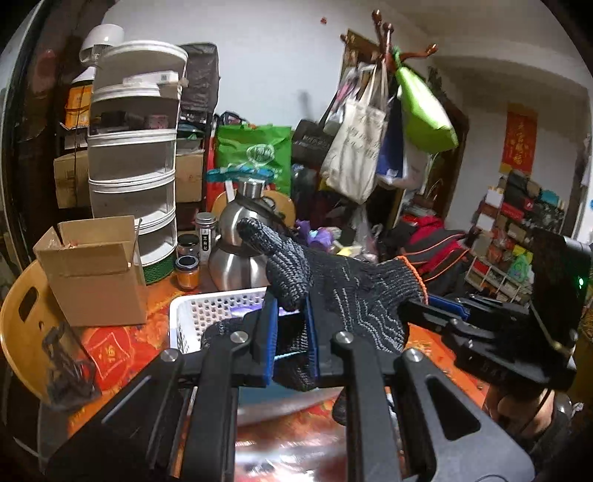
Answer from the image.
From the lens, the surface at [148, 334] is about 36.8 cm away.
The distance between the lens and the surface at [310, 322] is 9.1 cm.
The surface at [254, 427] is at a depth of 25.5 cm.
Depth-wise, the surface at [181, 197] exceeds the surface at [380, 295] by 71.0 cm.
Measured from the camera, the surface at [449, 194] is 266.1 cm away.
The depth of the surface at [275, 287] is 11.7 cm.
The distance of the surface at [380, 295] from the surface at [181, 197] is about 90.3 cm.
